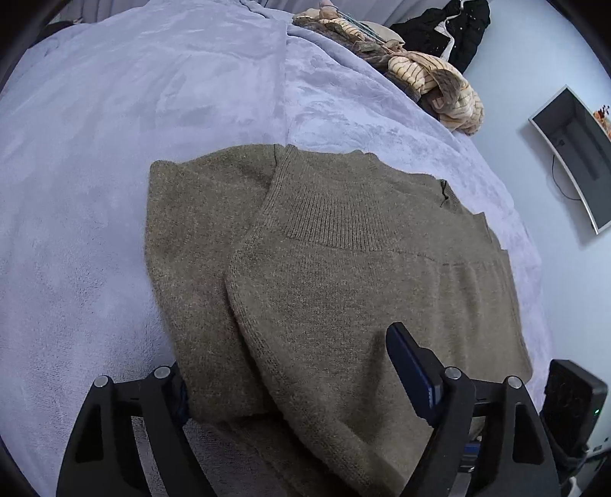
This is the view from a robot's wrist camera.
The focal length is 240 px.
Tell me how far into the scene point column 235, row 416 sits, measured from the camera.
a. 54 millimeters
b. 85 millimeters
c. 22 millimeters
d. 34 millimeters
b. 85 millimeters
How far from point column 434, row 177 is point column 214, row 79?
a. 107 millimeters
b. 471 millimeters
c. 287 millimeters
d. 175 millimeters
c. 287 millimeters
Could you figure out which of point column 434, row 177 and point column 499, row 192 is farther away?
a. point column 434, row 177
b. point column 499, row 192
b. point column 499, row 192
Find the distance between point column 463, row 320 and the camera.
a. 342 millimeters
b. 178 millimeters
b. 178 millimeters
